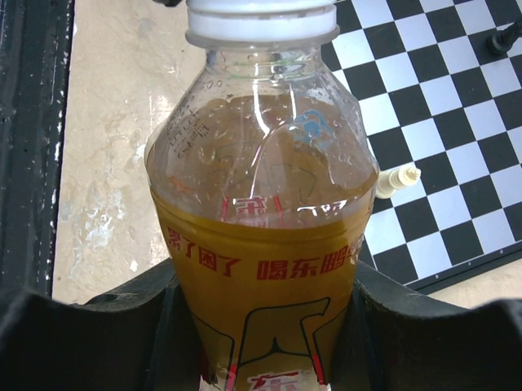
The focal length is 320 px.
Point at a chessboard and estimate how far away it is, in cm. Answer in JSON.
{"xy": [439, 98], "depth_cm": 31.8}
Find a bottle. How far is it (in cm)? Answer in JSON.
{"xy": [263, 170], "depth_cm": 6.3}
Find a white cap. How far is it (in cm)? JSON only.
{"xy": [243, 20], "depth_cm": 5.9}
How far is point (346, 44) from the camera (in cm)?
31.6
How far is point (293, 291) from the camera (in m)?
0.073
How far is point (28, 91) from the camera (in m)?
0.301
